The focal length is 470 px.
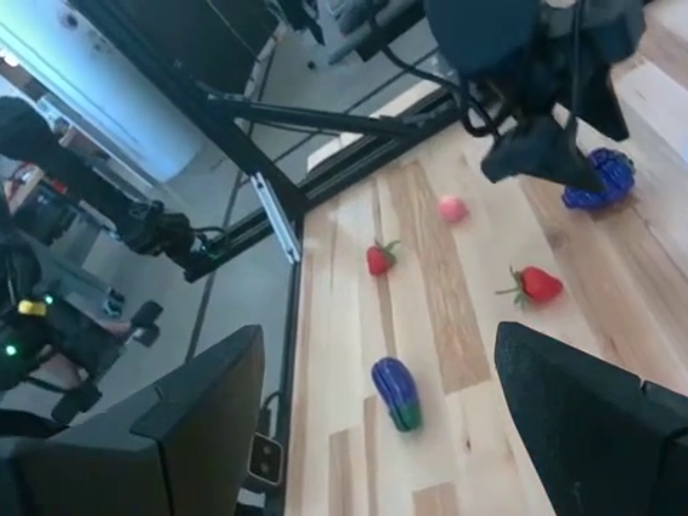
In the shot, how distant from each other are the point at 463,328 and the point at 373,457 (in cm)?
14.7

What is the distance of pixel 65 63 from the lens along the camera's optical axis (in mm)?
3562

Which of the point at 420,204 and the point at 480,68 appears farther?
the point at 420,204

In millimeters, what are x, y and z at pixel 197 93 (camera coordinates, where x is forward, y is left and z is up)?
(635, 202, 225)

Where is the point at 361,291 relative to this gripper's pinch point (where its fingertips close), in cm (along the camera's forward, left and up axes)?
(46.6, -1.3, -2.3)

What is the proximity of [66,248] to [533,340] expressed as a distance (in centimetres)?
416.5

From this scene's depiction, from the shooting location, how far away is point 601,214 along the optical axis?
0.435 m

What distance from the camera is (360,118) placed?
2.227ft

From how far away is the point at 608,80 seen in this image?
39.3 cm

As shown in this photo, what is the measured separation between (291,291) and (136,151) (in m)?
3.880

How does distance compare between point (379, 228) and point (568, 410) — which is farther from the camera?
point (379, 228)

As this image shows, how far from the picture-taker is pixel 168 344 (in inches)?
100.92

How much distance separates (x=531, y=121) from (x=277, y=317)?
42.4cm

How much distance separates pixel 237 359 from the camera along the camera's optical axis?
8.5 centimetres

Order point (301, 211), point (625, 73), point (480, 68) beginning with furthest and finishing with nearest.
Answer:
point (301, 211) → point (625, 73) → point (480, 68)

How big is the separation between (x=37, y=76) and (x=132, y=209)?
12.103 ft

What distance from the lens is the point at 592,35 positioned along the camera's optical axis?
0.319 meters

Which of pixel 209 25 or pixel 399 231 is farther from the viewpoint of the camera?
pixel 209 25

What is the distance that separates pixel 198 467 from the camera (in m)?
0.069

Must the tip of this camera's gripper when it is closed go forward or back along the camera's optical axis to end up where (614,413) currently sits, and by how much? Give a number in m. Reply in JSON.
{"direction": "back", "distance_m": 0.042}

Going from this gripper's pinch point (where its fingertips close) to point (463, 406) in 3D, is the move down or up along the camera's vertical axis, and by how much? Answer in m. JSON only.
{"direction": "down", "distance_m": 0.109}

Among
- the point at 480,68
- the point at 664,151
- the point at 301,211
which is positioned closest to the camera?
the point at 480,68

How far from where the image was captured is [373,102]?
2754 mm

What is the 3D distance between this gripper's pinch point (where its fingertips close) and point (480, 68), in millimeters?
248

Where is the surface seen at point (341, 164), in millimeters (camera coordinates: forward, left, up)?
(763, 4, 153)

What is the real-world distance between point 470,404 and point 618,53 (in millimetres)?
289

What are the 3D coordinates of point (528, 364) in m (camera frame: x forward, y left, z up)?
(0.091, -0.036, -0.021)
